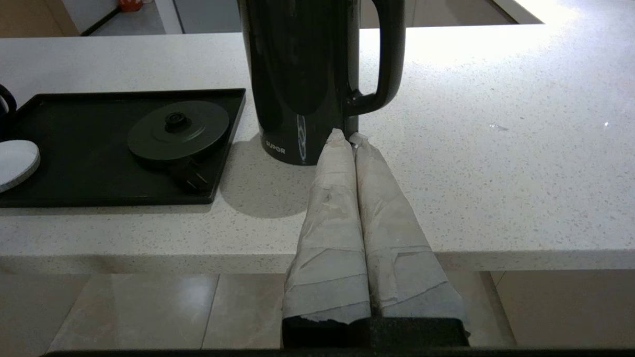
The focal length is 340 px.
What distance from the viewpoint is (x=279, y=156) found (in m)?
0.432

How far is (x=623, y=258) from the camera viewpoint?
33.1cm

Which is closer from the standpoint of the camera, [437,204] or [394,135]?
[437,204]

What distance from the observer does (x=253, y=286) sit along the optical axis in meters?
1.238

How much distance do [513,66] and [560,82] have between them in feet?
0.262

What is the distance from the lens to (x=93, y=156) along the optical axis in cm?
46.0

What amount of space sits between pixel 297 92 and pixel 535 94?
0.402 meters

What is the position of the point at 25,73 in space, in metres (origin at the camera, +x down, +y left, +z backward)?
(-0.197, 0.546, -0.638)

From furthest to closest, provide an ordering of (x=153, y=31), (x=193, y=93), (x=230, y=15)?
1. (x=153, y=31)
2. (x=230, y=15)
3. (x=193, y=93)

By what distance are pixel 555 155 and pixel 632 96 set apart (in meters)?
0.217

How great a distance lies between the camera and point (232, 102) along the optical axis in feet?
1.758

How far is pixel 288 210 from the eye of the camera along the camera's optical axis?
14.92 inches

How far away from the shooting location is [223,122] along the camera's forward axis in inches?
18.45

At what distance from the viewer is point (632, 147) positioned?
0.423 m

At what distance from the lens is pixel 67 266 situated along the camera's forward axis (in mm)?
363

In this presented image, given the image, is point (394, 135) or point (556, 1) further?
point (556, 1)

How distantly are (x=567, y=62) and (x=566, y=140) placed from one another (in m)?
0.243

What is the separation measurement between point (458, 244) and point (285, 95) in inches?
9.42

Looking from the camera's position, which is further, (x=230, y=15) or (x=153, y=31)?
(x=153, y=31)

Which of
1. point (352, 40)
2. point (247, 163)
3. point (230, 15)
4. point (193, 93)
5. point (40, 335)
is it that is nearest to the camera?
point (352, 40)

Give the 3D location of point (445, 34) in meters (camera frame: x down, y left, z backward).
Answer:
(-0.304, -0.270, -0.702)

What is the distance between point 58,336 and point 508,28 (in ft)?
5.284

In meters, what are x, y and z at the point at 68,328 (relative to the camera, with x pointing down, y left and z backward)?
(0.518, 0.859, -1.172)
